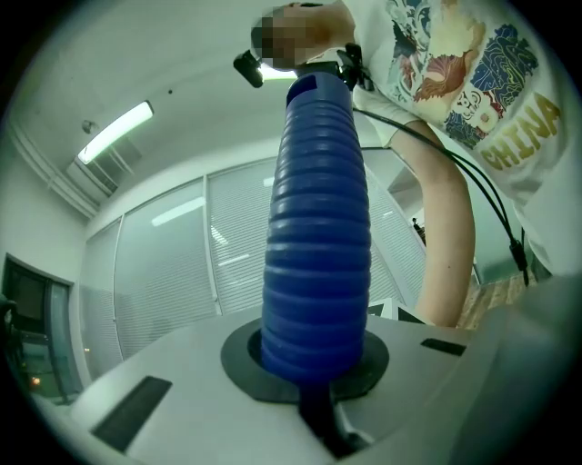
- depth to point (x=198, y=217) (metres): 1.08
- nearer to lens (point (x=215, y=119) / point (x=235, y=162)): point (x=235, y=162)
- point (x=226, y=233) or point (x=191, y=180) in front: point (x=226, y=233)
